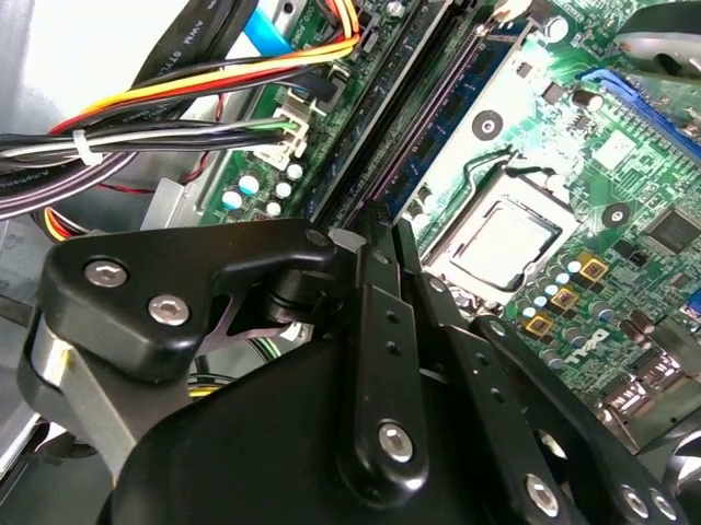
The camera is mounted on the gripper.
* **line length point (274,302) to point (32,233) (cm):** 11.0
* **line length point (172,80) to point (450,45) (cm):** 9.6
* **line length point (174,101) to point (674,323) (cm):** 24.8
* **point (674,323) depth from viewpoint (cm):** 21.9
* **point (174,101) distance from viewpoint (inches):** 4.4
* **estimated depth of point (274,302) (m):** 0.112
